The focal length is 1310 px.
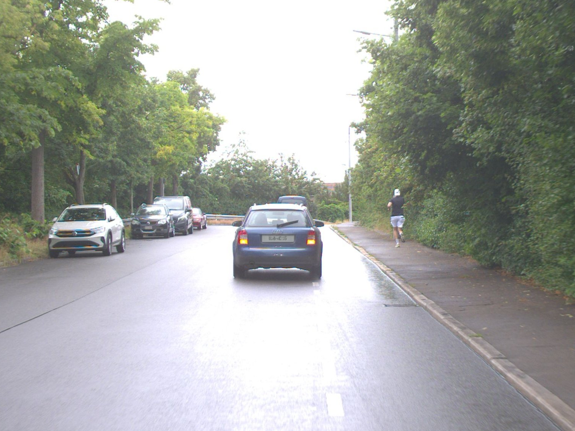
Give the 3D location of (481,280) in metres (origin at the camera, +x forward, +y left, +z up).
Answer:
(23.44, -3.49, -1.16)

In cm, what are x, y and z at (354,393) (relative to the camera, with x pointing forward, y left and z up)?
(1041, -53, -141)

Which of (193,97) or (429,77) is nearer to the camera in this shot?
(429,77)

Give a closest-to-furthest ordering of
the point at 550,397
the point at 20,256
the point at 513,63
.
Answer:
the point at 550,397 < the point at 513,63 < the point at 20,256

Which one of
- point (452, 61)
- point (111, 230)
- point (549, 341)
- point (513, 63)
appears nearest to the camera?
point (549, 341)

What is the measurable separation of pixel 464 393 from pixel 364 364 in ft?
6.71

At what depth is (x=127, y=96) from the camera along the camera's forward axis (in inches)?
1647

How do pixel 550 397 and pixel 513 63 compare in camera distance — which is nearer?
pixel 550 397

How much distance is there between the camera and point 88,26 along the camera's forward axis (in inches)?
1624

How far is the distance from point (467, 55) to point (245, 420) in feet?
34.6

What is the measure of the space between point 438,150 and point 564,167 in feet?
25.7

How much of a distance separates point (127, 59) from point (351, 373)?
30596mm

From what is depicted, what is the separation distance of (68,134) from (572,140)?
2729cm

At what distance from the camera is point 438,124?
915 inches

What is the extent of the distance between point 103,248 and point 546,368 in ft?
87.9

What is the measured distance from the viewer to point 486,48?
17373 millimetres

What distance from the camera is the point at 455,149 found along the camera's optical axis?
2294 centimetres

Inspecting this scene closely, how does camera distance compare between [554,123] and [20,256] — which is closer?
[554,123]

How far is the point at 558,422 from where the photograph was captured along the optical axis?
29.7 feet

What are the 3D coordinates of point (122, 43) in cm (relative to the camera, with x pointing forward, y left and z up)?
(4078, 514, 533)

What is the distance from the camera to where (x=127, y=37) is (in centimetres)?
4059

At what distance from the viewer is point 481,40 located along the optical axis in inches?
685

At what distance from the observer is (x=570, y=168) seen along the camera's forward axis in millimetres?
16825
